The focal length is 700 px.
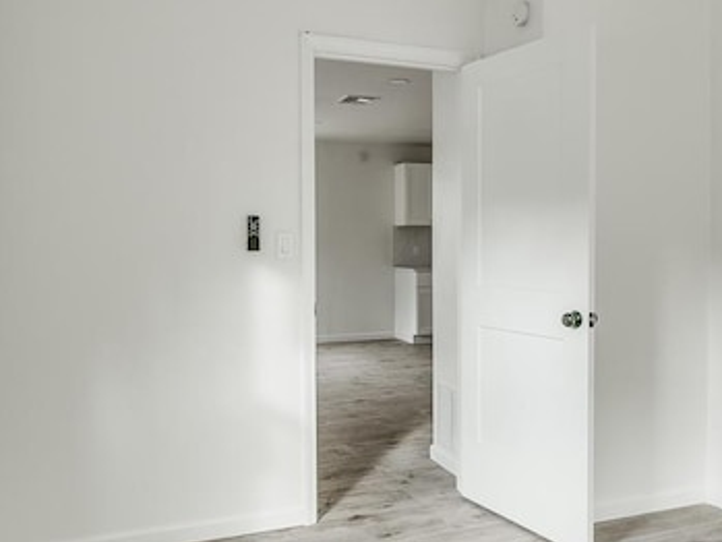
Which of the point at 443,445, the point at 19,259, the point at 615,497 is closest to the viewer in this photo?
the point at 19,259

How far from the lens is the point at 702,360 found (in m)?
3.42

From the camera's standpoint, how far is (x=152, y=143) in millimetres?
2918

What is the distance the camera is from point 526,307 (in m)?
3.04

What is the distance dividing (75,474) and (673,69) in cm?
319

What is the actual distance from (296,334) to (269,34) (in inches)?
52.5

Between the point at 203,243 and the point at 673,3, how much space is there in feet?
8.06

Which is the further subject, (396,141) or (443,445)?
(396,141)

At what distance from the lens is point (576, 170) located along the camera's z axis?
2760mm

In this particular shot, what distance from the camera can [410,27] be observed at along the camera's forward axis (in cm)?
333

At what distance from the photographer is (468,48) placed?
136 inches

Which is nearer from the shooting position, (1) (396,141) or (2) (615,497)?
(2) (615,497)

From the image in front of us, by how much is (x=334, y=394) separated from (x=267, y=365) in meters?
2.74

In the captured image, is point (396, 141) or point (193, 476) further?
point (396, 141)

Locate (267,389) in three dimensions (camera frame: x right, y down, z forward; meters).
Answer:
(-0.41, 0.52, 3.14)

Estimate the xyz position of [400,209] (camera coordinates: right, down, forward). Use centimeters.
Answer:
(49, -76, 865)

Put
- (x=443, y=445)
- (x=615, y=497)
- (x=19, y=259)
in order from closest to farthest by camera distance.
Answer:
1. (x=19, y=259)
2. (x=615, y=497)
3. (x=443, y=445)

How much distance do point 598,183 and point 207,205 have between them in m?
1.74

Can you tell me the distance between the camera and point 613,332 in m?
3.22

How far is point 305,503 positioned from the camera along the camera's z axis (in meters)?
3.21

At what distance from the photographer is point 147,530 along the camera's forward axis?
2.99 meters

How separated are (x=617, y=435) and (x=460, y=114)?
1.69 metres

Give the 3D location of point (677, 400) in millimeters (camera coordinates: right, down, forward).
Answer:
(1531, 620, 3381)
